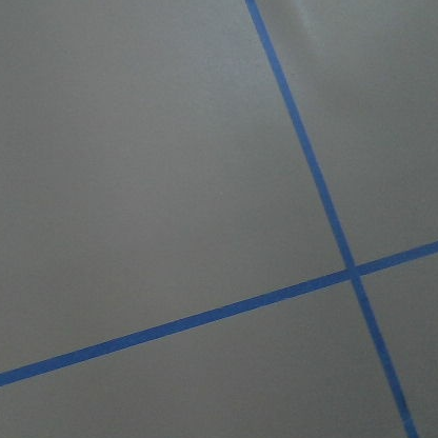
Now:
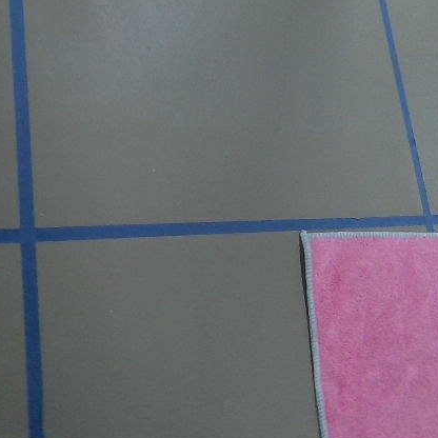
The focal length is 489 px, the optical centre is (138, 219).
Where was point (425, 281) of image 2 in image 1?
out of view
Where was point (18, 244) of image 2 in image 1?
[346, 279]
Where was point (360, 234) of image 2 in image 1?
out of view
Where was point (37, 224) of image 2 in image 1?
[357, 262]
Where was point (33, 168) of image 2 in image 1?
[338, 222]
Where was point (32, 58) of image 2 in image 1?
[311, 142]
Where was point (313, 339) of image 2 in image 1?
out of view
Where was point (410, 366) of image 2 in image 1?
out of view
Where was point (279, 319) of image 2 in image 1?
out of view
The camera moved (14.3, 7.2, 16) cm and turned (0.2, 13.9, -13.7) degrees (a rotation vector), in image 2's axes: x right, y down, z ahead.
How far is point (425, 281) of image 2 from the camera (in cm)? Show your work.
Same point in image 1: out of view, so can't triangulate
Depth by eye ≈ 47.3 cm
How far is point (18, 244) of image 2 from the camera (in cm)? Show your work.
Same point in image 1: (346, 279)
Lens distortion: small
Without the rotation = (346, 279) rotated by (-0.2, -13.9, 13.7) degrees = (199, 308)
Shift in x = 199 - 18 = 181 px
Pixels from centre = 199 - 138 = 61 px
Depth = (focal length × move right - pixels from centre × move ahead) / shift = (489 × 14.3 - 61 × 16) / 181 = (6992.7 - 976) / 181 = 6016.7 / 181 = 33.2 cm
